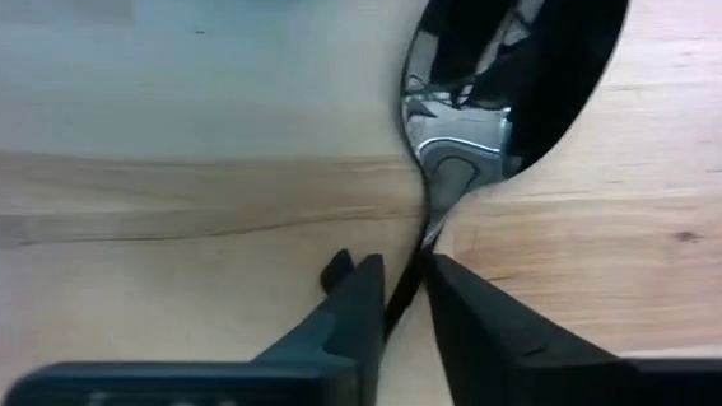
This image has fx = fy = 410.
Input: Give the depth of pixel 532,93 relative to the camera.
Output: around 9.7 centimeters
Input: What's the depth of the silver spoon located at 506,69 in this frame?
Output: around 9.6 centimeters
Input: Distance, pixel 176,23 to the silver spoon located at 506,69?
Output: around 7.6 centimeters
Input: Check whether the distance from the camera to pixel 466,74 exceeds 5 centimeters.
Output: yes
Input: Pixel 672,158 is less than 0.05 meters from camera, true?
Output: no
